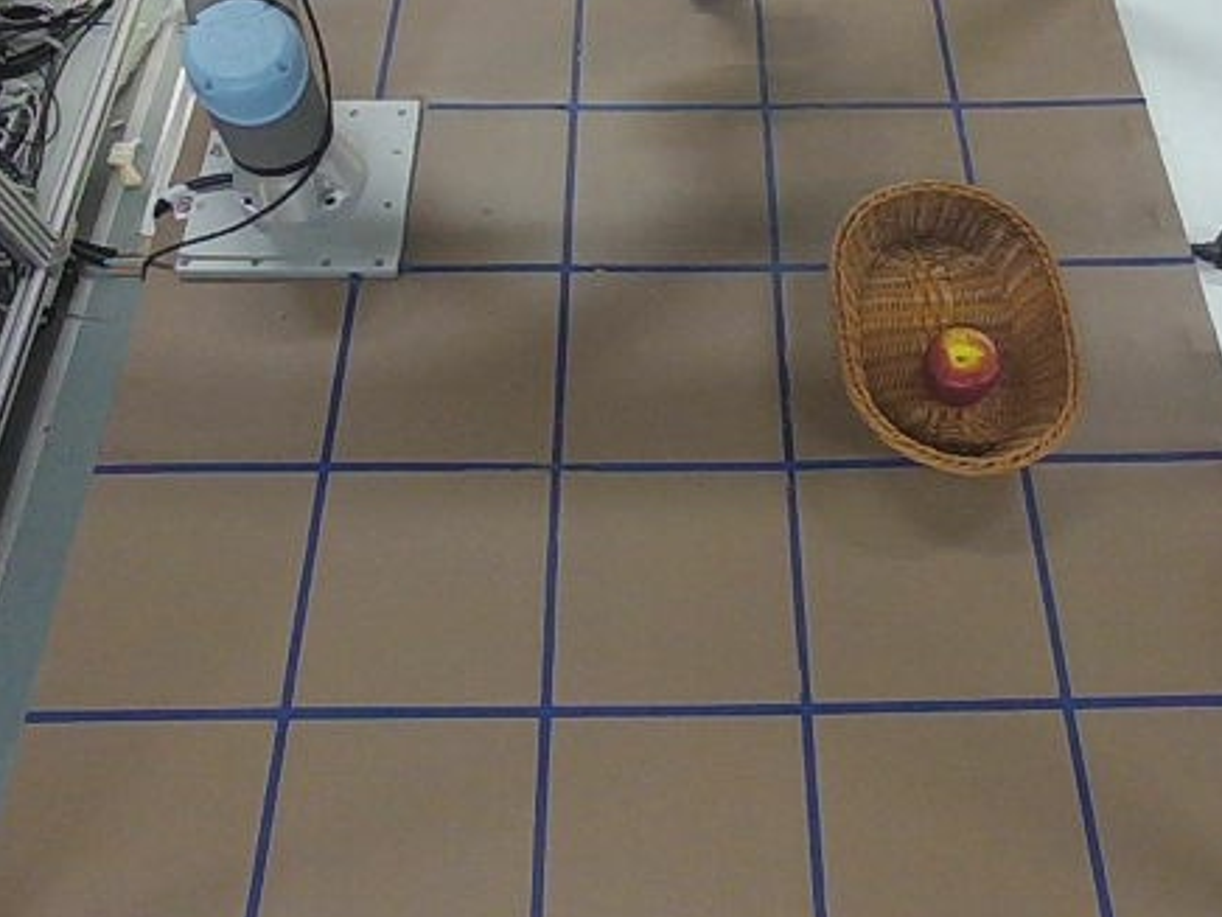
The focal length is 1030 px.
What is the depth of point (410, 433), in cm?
108.3
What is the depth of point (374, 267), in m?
1.179
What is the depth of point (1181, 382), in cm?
110.2
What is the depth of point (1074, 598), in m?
0.992
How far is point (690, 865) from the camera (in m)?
0.884
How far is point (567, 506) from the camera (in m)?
1.042
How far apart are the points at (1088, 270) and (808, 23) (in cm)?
48.5
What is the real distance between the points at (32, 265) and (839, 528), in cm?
168.5
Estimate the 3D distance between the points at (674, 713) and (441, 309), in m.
0.497
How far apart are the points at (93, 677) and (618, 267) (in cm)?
65.5
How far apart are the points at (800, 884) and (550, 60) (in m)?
0.972
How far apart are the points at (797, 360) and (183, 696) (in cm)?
68.2
